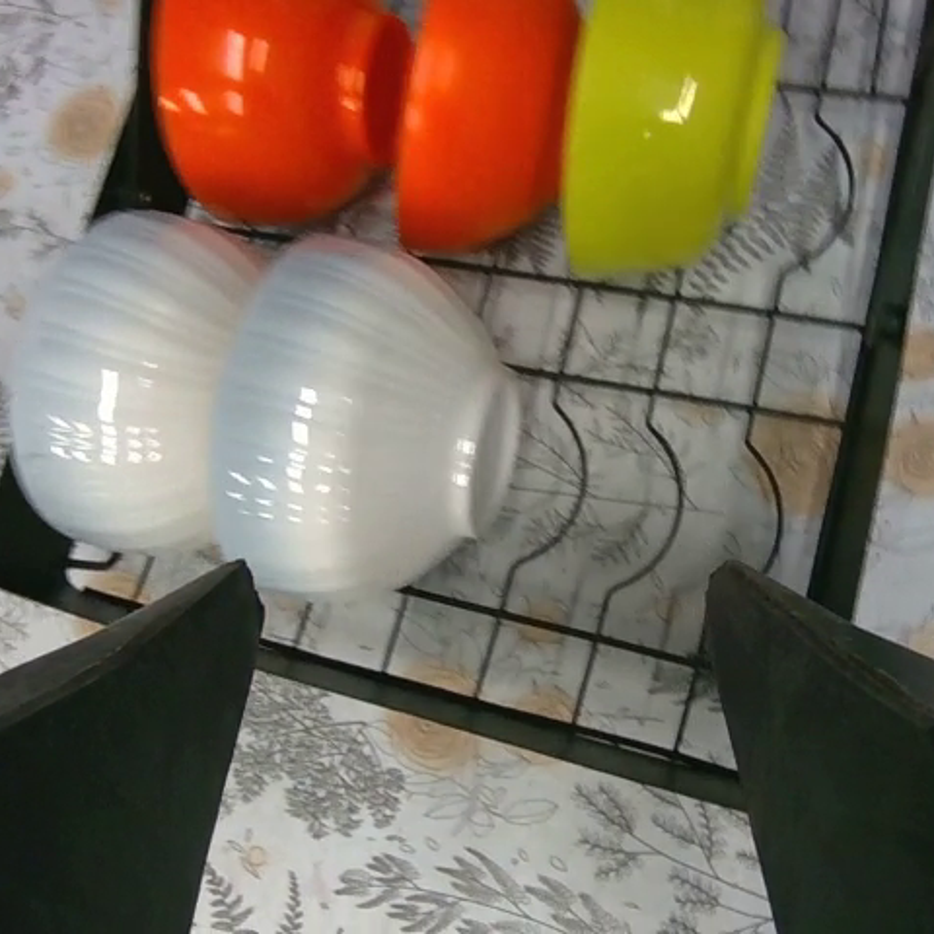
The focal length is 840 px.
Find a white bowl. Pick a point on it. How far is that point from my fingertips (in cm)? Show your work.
Where the fingertips would meet: at (480, 580), depth ≈ 14.9 cm
White bowl: at (141, 292), depth ≈ 24.2 cm
Forward = object depth - fingertip depth = 24.2 - 14.9 = 9.3 cm
Right of the fingertips ≈ -9.9 cm
Down from the fingertips ≈ -7.1 cm
Total distance = √(forward² + right² + down²) = √(9.3² + (-9.9)² + (-7.1)²) = 15.3 cm
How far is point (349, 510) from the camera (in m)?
0.229
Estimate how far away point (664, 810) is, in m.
0.303
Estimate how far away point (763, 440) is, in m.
0.318
